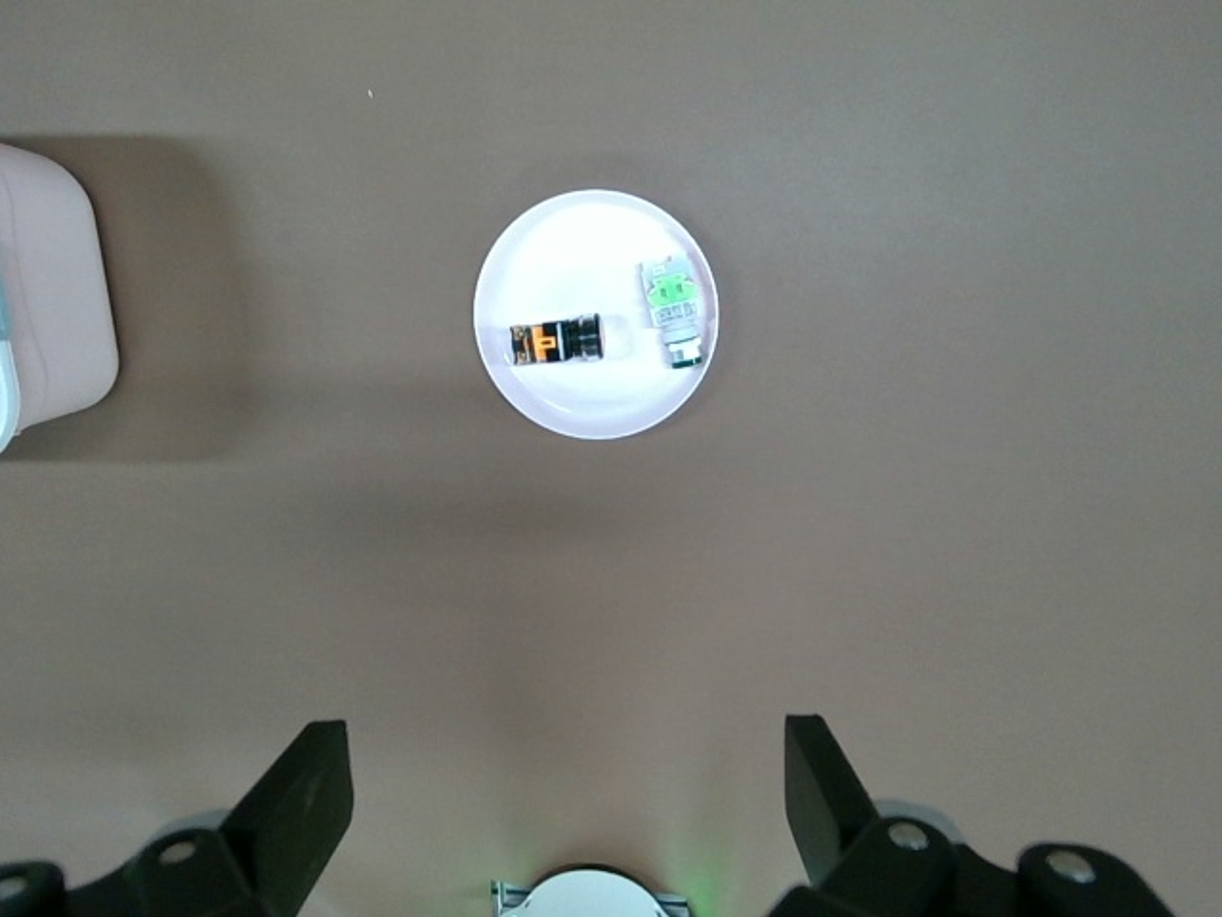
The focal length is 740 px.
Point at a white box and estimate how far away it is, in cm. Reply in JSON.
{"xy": [58, 335], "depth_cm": 52.0}
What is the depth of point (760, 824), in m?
0.67
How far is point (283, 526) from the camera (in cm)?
63.3
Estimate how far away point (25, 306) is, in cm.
48.9
